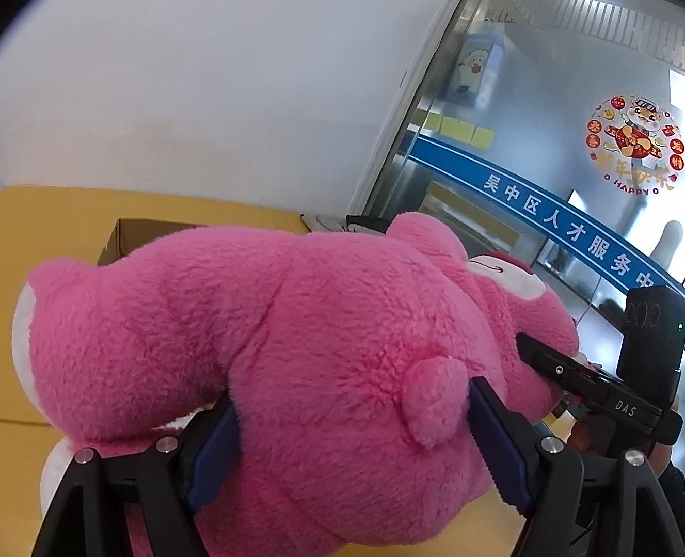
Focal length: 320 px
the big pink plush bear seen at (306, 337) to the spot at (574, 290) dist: 33 inches
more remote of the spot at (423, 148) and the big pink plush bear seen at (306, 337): the spot at (423, 148)
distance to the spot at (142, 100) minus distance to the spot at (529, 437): 22 inches
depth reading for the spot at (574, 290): 27 inches
